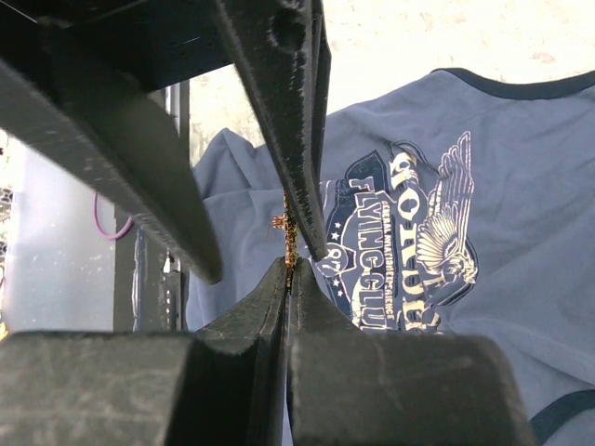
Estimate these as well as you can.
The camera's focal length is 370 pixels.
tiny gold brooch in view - yep
